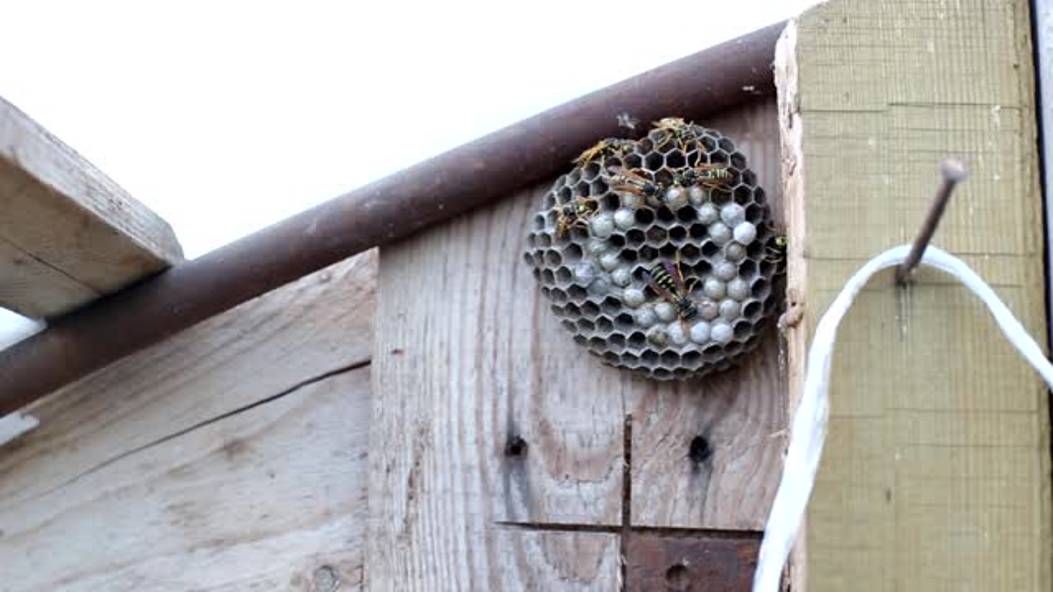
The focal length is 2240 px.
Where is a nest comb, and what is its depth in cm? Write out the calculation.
Location: (650, 237)
Edge pixels: (604, 142), (719, 369)
Apparent span = √((719 − 604)² + (369 − 142)²) = 254 px
True span ≈ 8.0 cm
Depth = focal length × true span ÷ apparent span = 2240 × 8.0 ÷ 254 = 70.6 cm
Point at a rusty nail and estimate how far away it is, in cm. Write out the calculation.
Location: (932, 217)
Edge pixels: (900, 285), (958, 160)
Apparent span = √((958 − 900)² + (285 − 160)²) = 138 px
True span ≈ 3.3 cm
Depth = focal length × true span ÷ apparent span = 2240 × 3.3 ÷ 138 = 53.6 cm
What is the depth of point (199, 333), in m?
0.769
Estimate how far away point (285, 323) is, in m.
0.763
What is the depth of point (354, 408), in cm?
75.5
